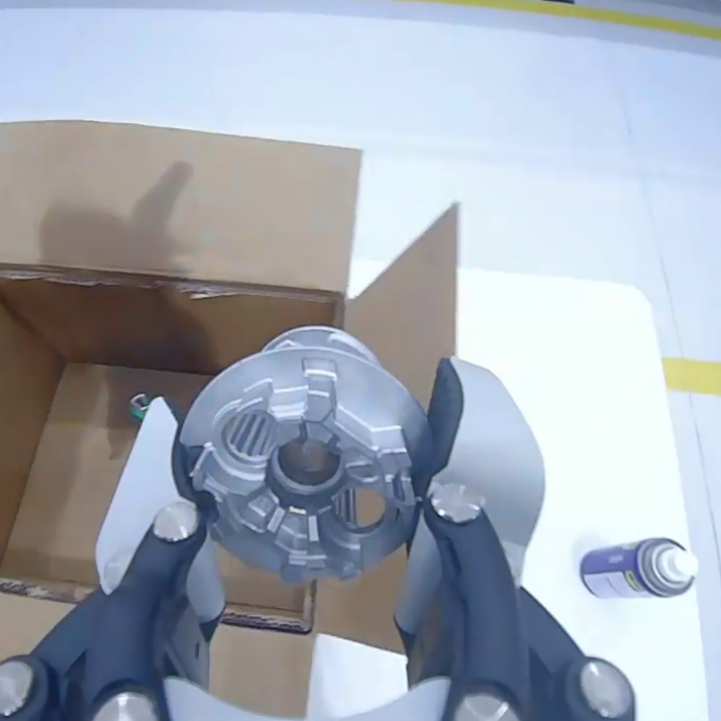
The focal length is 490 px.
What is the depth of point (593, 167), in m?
1.467
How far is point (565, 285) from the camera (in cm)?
55.1
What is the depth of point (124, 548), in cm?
8.9
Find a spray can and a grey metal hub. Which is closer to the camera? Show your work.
Spray can: pixel (629, 565), depth ≈ 38.5 cm
Grey metal hub: pixel (304, 475), depth ≈ 11.1 cm
Depths: 11.1 < 38.5
Answer: grey metal hub
